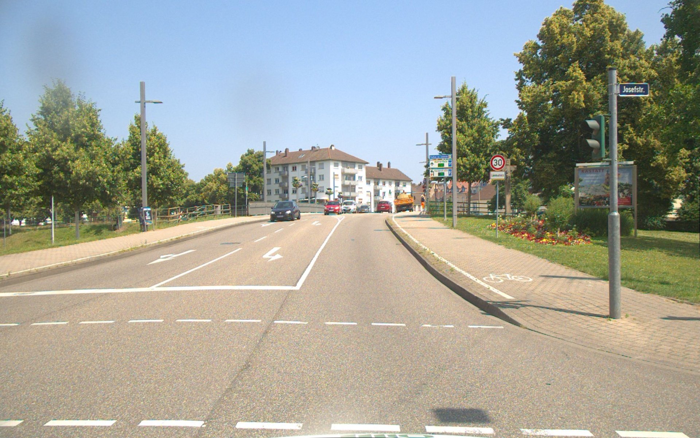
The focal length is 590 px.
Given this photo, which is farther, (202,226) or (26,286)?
(202,226)

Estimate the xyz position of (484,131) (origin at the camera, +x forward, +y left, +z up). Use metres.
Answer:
(42.33, -9.25, 5.74)

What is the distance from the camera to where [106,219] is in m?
57.2

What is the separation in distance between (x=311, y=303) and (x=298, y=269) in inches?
205

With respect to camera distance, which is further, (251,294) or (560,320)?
(251,294)

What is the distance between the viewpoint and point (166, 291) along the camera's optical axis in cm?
1177

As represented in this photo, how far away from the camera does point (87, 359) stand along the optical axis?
6.50 meters

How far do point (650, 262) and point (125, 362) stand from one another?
1492 centimetres

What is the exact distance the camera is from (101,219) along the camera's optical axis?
188 ft

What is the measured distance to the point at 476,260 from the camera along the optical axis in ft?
53.1

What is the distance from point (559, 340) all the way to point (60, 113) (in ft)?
96.9

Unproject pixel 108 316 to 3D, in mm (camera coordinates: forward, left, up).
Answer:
(9358, 3935, -1524)

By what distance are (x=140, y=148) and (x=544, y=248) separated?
28.0m

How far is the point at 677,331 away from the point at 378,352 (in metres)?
4.21

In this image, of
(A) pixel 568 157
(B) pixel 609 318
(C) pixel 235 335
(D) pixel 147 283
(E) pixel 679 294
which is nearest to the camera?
(C) pixel 235 335

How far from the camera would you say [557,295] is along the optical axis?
1036cm

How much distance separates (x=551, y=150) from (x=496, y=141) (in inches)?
156

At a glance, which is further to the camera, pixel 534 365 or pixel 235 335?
pixel 235 335

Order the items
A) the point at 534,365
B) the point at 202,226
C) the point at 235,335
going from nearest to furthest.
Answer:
the point at 534,365 < the point at 235,335 < the point at 202,226

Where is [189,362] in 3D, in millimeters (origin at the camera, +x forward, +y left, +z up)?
(6352, 1799, -1508)

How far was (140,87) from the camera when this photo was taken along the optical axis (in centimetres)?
3096

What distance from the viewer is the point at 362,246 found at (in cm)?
2289

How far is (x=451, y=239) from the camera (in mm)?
23777
